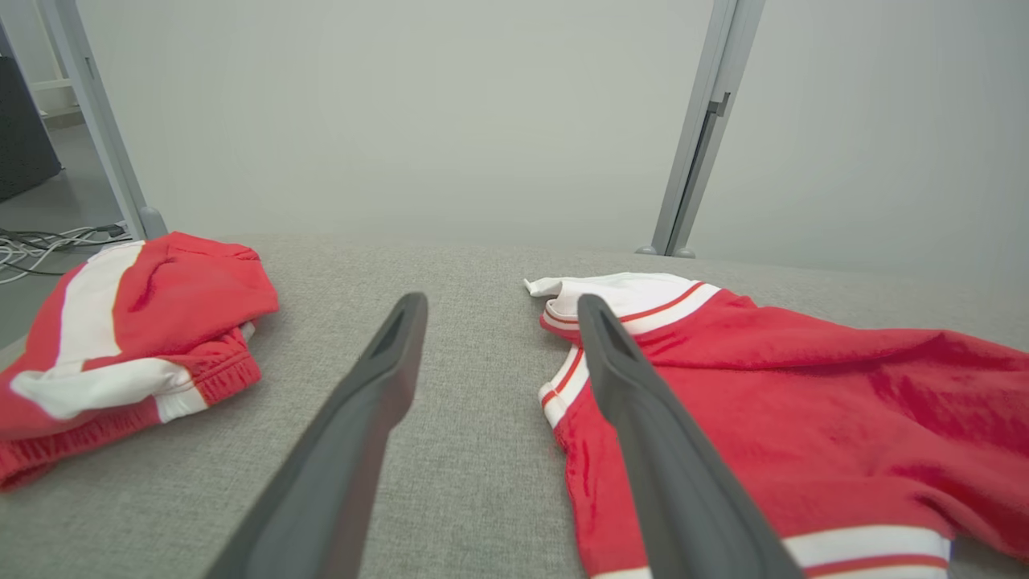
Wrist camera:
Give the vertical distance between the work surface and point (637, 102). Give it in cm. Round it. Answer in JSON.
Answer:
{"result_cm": 9}
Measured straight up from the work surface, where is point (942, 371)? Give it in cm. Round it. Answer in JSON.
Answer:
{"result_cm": 2}
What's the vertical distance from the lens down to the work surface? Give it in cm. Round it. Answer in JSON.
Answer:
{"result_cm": 18}
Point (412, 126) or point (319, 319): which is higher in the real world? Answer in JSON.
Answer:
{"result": "point (412, 126)"}
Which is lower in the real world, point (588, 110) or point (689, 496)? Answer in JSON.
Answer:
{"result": "point (588, 110)"}
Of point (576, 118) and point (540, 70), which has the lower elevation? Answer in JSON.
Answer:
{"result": "point (576, 118)"}
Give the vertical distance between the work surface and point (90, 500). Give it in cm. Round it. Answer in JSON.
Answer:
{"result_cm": 0}
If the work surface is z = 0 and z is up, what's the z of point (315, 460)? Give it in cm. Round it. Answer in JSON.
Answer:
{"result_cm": 12}
